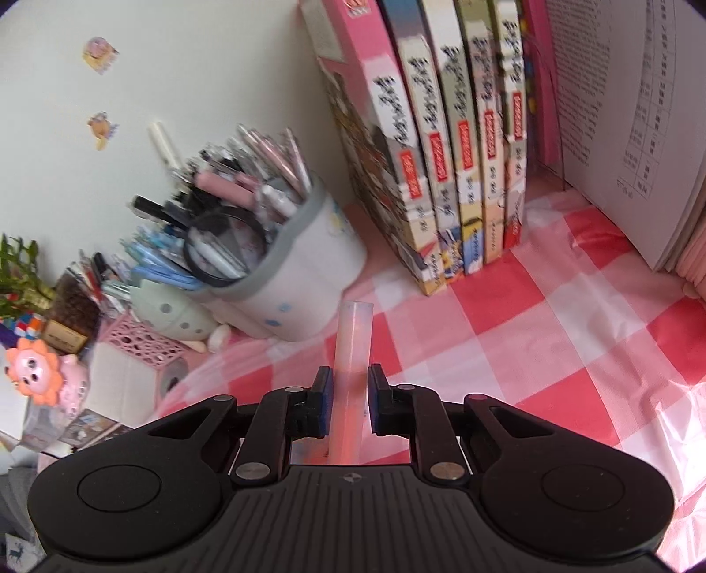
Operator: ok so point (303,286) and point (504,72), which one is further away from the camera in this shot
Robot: point (303,286)
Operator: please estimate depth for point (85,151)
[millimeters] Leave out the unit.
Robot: 219
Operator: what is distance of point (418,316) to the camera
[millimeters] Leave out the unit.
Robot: 239
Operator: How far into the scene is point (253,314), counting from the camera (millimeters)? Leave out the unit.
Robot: 241
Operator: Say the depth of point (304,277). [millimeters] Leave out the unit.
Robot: 238
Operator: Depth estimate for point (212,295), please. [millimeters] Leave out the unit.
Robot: 236
